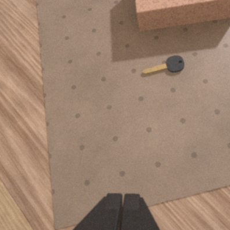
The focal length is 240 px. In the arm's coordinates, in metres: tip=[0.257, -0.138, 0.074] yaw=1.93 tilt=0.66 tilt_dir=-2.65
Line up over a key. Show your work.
Key: at (168, 65)
Where the gripper would land if it went straight down: (153, 200)
Gap right in the image ≈ 0.020 m
Gap up in the image ≈ 0.157 m
Image right, in the arm's axes = (cos(yaw), sin(yaw)) = (cos(1.93), sin(1.93)) = (-0.352, 0.936)
Image up, in the arm's axes = (-sin(yaw), cos(yaw)) = (-0.936, -0.352)
Move = gap right * image right + gap up * image up = 0.020 * (-0.352, 0.936) + 0.157 * (-0.936, -0.352) = (-0.154, -0.037) m
New position = tip + move = (0.257, -0.138) + (-0.154, -0.037) = (0.103, -0.175) m
Length of the move = sqrt((-0.154)^2 + (-0.037)^2) = 0.158 m
Lined up before the move (within 0.02 m)? 0.158 >= 0.02, so no
